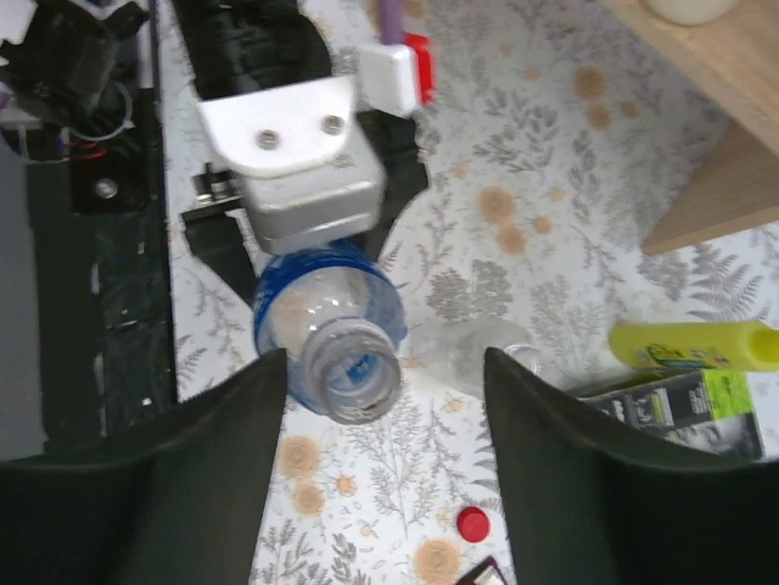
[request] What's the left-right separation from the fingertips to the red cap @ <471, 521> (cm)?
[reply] right by 8.1 centimeters
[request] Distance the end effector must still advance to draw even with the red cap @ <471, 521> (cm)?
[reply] about 5.2 centimeters
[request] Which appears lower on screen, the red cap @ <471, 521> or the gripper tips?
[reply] the red cap @ <471, 521>
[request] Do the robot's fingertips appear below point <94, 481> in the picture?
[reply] no
